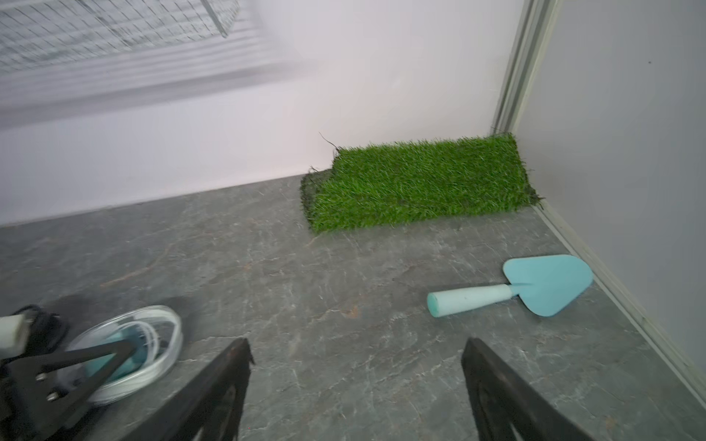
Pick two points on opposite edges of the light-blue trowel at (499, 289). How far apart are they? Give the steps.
True size ≈ 19.4 cm
Opposite edges: (427, 296), (591, 282)
Size in the image = sqrt((591 - 427)^2 + (296 - 282)^2) = 165 px
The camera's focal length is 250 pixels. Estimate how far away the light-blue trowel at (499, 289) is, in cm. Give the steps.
Depth = focal length * true size / size in the image = 250 * 19.4 / 165 = 29.4 cm
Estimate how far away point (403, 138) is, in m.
0.511
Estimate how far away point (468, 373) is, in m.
0.092
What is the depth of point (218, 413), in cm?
7.9
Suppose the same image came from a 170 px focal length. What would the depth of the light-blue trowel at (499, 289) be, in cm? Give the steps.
Depth = focal length * true size / size in the image = 170 * 19.4 / 165 = 20.0 cm
